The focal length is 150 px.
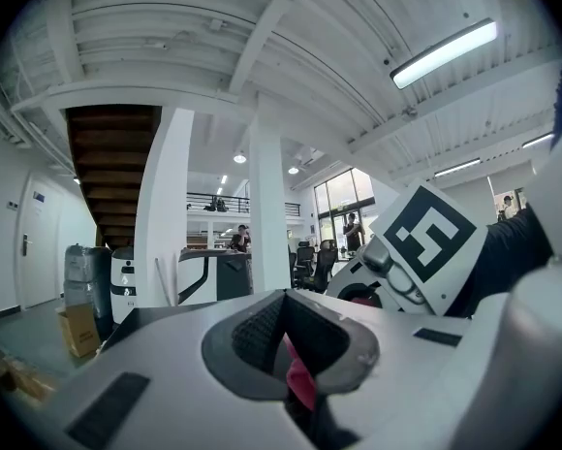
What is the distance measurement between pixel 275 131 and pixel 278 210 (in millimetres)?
802

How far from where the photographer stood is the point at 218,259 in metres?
1.274

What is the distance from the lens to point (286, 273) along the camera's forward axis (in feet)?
3.550

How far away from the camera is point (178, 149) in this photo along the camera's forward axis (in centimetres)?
158.1

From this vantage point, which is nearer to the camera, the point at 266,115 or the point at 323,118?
the point at 266,115

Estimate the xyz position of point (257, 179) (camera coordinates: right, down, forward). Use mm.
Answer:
(-190, -359, 1124)

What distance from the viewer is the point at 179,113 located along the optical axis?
1150 millimetres

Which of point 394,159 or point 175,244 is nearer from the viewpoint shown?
point 175,244

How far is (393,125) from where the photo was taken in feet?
4.685

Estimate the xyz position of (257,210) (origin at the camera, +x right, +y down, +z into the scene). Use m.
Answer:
(-0.183, -0.109, 1.115)

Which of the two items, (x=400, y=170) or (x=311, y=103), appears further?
(x=400, y=170)

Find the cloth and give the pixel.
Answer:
(300,384)

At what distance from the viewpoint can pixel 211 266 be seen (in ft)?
4.067

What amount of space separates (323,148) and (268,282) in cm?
186.6

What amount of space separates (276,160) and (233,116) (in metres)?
0.712

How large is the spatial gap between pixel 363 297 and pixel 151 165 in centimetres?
142.4

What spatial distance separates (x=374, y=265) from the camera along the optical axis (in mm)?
114

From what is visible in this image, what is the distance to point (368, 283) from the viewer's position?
0.436 feet
